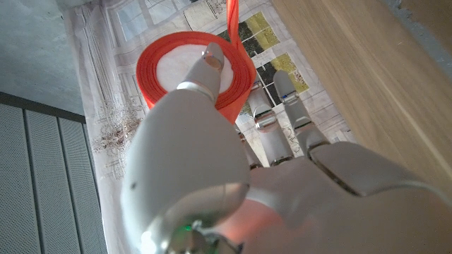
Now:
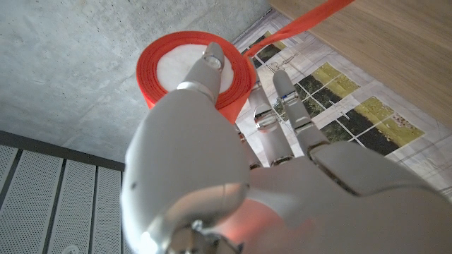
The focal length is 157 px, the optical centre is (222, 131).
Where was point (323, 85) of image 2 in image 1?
[253, 35]
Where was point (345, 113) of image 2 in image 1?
[263, 65]
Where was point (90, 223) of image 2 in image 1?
out of view
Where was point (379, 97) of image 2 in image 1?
[290, 54]
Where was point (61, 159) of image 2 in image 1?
out of view
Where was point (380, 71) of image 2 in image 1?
[295, 30]
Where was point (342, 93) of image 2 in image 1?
[265, 45]
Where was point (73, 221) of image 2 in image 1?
out of view
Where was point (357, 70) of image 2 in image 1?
[281, 25]
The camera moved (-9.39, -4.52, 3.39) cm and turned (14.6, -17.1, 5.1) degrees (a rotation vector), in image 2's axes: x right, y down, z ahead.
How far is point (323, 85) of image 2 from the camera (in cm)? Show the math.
Match in image 1: (253, 35)
Lens distortion: small, but non-square pixels can throw off triangulation
Estimated depth: about 57.3 cm
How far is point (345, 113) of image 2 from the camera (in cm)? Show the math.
Match in image 1: (263, 65)
Lens distortion: small, but non-square pixels can throw off triangulation
Estimated depth: about 50.6 cm
